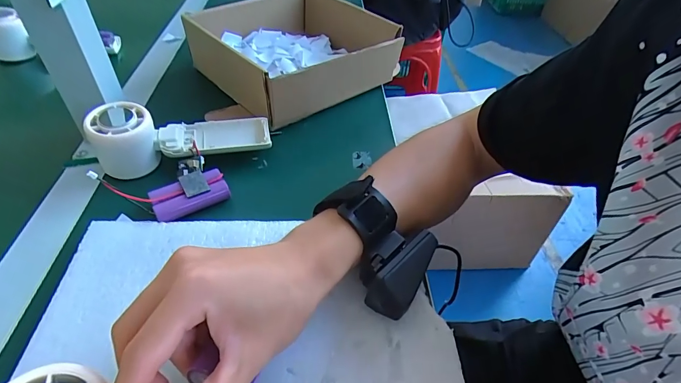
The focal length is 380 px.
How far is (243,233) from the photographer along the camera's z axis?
0.318 metres

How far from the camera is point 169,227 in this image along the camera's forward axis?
1.053 ft

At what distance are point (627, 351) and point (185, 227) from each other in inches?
12.58

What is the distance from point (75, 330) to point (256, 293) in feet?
0.497

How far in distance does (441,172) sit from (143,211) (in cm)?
25.6

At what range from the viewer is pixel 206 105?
582mm

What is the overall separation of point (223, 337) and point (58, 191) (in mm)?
278

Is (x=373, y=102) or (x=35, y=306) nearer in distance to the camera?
(x=35, y=306)

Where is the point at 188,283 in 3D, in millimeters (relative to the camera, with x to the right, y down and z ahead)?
(-72, 44, 183)

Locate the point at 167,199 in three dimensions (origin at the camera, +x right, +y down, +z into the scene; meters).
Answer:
(-0.152, 0.007, 0.336)

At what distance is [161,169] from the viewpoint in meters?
0.385

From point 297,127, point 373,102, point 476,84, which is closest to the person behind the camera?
point 297,127

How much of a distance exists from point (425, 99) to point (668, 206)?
3.647 feet

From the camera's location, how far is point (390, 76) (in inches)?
19.80

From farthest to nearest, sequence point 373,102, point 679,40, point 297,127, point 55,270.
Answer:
point 373,102 > point 297,127 > point 55,270 > point 679,40

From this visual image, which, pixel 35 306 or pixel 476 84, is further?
pixel 476 84

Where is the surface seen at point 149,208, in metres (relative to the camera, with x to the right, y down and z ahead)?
(-0.164, 0.015, 0.327)

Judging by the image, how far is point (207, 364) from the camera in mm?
205

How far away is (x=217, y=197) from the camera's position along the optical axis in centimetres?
34.7

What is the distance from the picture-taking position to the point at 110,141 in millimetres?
341

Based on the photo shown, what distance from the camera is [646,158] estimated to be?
0.205m

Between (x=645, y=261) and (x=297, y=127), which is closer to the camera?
(x=645, y=261)

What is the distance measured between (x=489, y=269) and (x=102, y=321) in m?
1.147
